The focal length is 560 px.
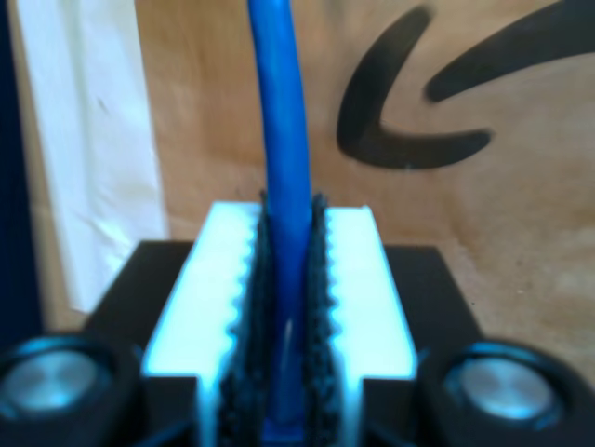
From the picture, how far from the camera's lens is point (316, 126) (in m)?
0.203

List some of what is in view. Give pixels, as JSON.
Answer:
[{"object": "cable", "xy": [281, 140]}, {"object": "brown paper mailer", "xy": [483, 242]}]
